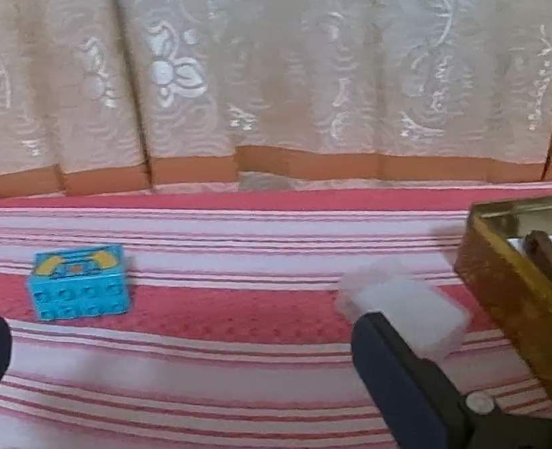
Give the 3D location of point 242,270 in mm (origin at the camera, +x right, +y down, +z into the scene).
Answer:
(-25, 34, 306)

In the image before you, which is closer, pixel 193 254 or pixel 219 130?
pixel 193 254

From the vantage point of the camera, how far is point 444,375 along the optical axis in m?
0.085

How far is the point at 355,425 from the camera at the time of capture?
0.189 metres

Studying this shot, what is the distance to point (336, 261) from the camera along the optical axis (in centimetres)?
32.2

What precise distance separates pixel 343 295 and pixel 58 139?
317mm

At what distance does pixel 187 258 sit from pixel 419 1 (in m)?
0.338

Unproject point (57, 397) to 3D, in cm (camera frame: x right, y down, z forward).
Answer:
(-11.2, 9.6, 18.4)

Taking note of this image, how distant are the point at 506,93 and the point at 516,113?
0.030m

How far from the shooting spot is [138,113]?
1.239ft

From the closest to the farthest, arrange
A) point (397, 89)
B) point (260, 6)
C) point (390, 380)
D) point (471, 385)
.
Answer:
point (390, 380) < point (471, 385) < point (260, 6) < point (397, 89)

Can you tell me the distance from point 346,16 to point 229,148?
176mm

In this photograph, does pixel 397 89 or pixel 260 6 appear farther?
pixel 397 89

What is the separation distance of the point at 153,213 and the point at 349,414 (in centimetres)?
26.4

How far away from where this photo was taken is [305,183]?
1.452 feet

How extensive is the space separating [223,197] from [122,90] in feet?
0.481

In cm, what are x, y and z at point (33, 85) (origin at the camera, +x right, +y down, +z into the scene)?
(-23.8, -14.0, 34.2)

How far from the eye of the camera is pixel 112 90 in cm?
35.3

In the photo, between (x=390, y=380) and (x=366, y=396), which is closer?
(x=390, y=380)

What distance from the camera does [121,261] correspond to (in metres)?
0.251

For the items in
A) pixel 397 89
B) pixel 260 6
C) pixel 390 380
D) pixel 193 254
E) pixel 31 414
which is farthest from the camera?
pixel 397 89

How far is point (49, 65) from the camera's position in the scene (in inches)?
12.91

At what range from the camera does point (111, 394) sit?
0.193 metres
